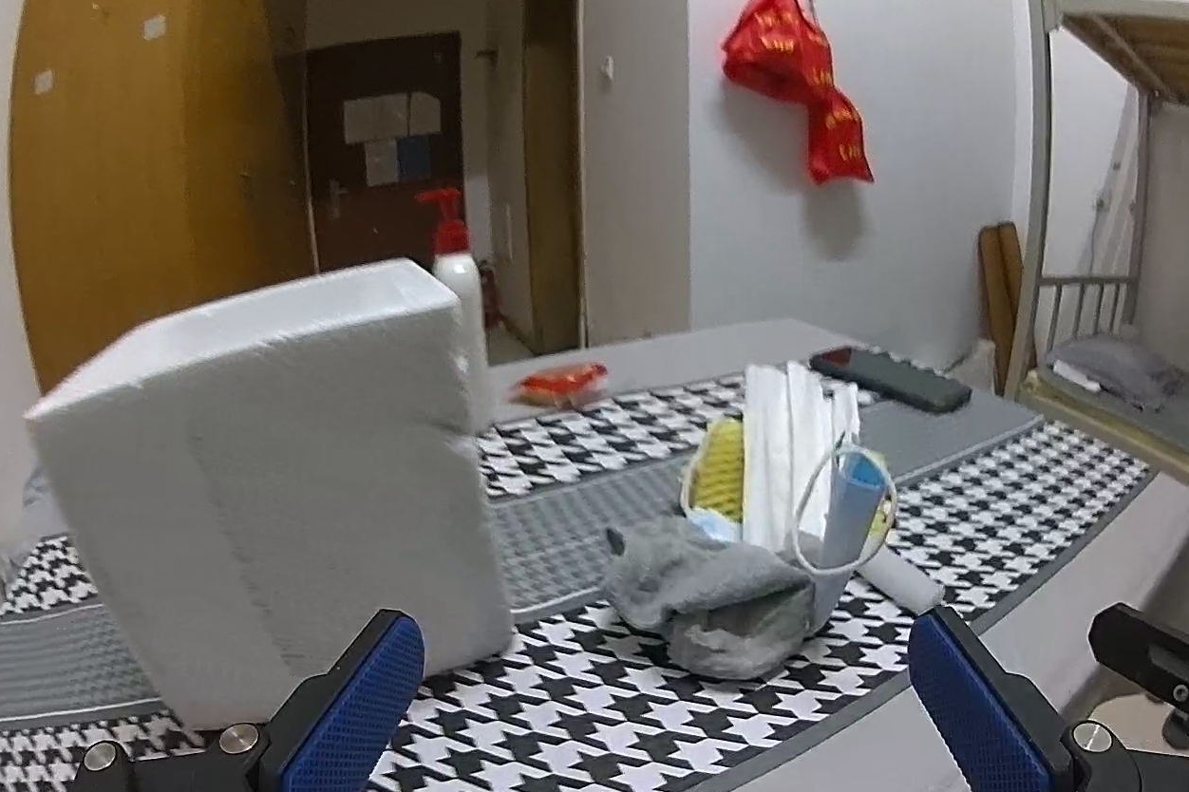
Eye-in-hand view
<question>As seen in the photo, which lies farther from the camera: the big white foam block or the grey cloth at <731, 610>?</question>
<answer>grey cloth</answer>
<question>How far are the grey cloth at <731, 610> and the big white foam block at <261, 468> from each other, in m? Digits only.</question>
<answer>0.194</answer>
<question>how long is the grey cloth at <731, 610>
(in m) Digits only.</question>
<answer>0.093</answer>
